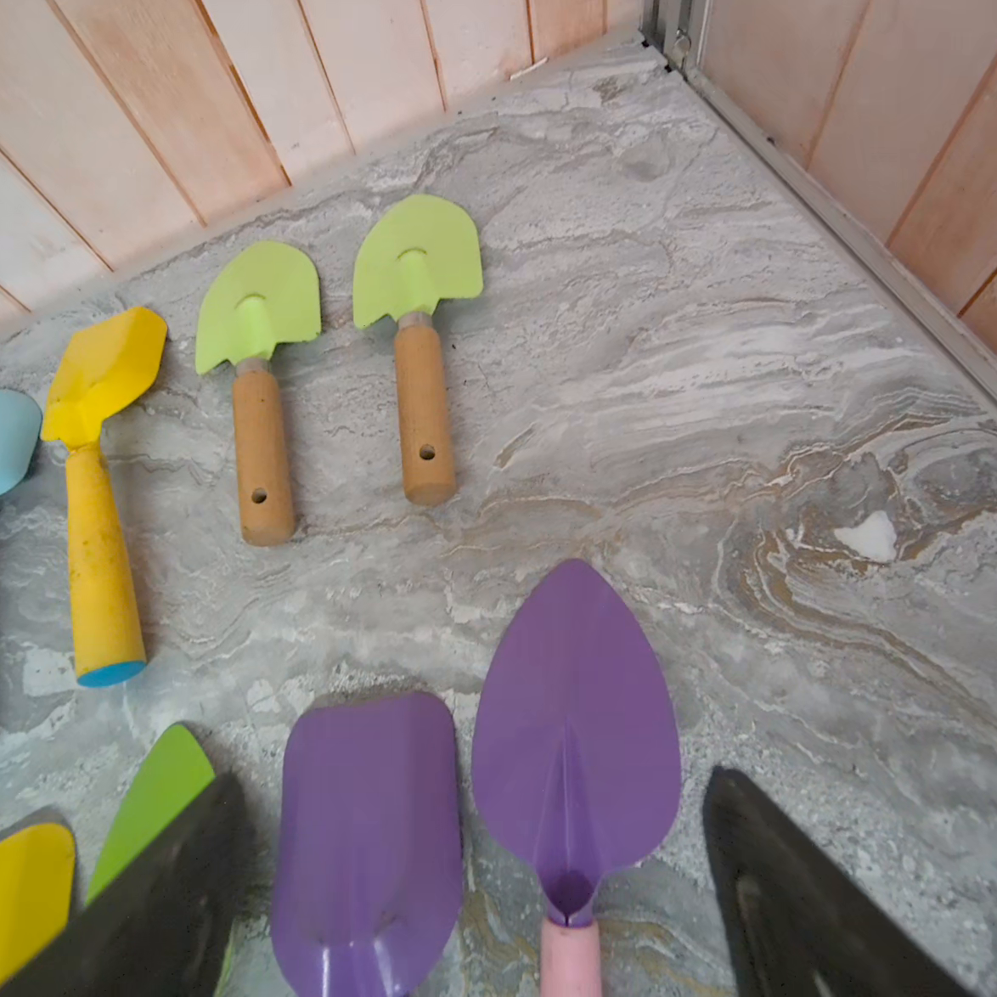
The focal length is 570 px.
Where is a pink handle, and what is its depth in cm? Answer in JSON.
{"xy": [571, 964], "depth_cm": 17.6}
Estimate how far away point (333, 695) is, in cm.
24.0
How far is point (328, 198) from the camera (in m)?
0.36
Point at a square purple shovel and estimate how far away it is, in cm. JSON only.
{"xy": [368, 825], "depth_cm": 20.2}
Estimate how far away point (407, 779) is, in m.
0.21
